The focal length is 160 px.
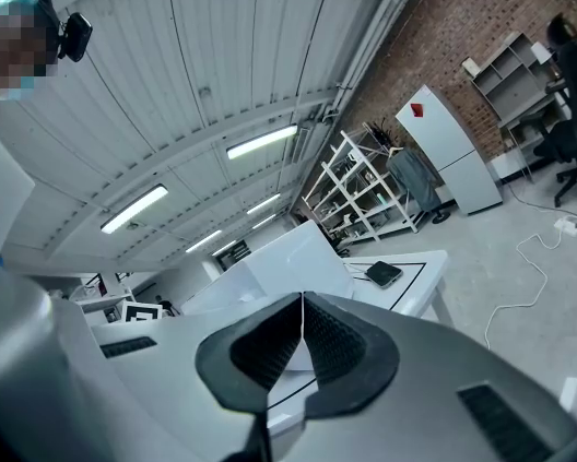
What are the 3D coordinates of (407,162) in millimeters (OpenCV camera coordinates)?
(1580, -905, 1777)

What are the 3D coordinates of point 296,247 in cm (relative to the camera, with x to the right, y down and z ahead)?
(1.8, 3.7, 36.7)

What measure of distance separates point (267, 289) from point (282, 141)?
11.915 ft

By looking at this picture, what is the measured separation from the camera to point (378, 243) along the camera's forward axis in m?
2.935

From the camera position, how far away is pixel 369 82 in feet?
6.030

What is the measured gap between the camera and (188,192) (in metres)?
2.951

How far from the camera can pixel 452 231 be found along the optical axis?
4.580 ft

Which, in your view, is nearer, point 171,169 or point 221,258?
point 171,169

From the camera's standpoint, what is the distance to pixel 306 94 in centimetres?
224.0

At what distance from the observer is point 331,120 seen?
2.863m

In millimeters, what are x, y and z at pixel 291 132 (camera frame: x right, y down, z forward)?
(22, -1603, 2435)

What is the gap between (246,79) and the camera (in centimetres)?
151.2

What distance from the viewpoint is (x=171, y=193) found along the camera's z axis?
2.636m

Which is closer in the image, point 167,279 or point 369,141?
point 369,141

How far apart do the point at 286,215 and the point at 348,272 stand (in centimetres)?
497.4

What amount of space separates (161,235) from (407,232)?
5.074 metres

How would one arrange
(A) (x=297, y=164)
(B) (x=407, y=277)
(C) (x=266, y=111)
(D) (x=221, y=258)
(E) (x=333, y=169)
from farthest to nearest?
(D) (x=221, y=258) → (A) (x=297, y=164) → (E) (x=333, y=169) → (C) (x=266, y=111) → (B) (x=407, y=277)

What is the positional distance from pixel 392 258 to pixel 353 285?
0.158 meters

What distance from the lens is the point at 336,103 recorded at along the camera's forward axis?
7.385 feet

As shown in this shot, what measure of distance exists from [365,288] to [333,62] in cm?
312.9

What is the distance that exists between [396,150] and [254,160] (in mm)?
2712

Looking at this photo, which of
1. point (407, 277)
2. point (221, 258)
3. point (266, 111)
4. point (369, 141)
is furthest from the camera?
point (221, 258)

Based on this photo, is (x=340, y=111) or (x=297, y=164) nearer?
(x=340, y=111)
